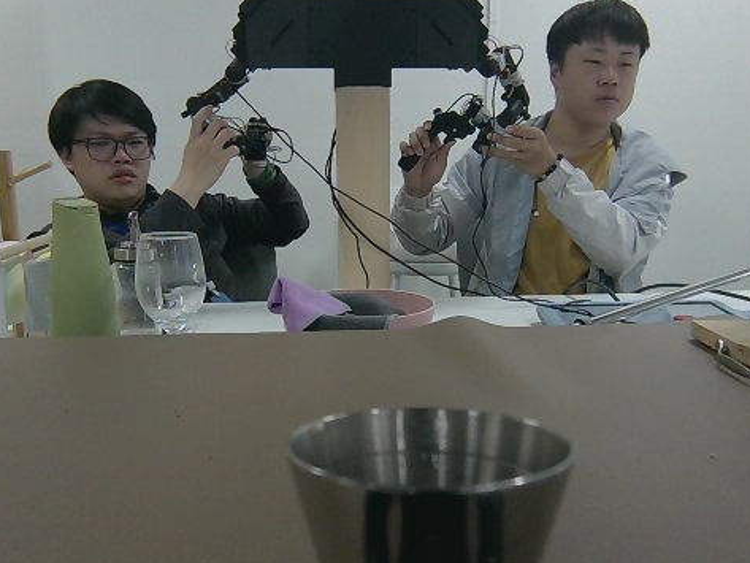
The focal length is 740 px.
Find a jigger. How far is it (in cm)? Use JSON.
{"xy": [428, 543], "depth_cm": 14.6}
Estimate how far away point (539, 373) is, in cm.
60.7
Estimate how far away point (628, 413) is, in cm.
51.4
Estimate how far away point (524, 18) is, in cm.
254.9
